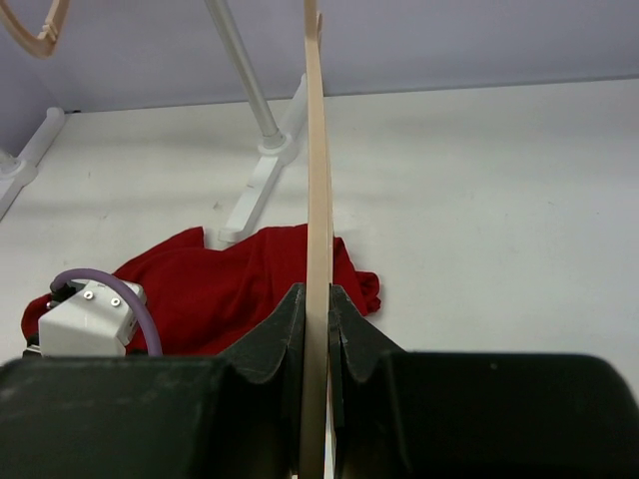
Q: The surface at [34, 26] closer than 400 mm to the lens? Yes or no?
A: no
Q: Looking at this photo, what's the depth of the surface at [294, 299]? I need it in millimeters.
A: 125
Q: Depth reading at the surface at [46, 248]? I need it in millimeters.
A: 599
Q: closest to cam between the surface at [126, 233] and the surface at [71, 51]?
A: surface at [126, 233]
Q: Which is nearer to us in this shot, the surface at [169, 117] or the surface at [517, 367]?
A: surface at [517, 367]
